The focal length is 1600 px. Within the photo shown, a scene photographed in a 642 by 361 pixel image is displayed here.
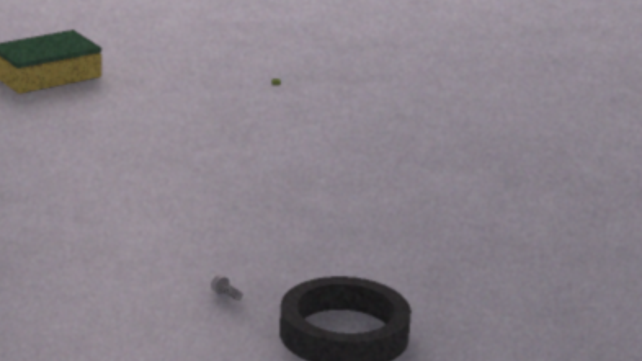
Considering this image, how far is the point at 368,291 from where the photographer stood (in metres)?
1.275

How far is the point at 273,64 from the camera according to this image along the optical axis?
1.774 m

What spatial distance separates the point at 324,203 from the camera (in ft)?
4.800

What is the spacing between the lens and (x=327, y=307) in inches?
50.57

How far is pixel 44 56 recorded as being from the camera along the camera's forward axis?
5.468 ft

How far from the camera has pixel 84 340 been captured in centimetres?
122.5

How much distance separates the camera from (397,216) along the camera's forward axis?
1446 millimetres

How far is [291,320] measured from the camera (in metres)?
1.221

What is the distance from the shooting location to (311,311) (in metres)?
1.276
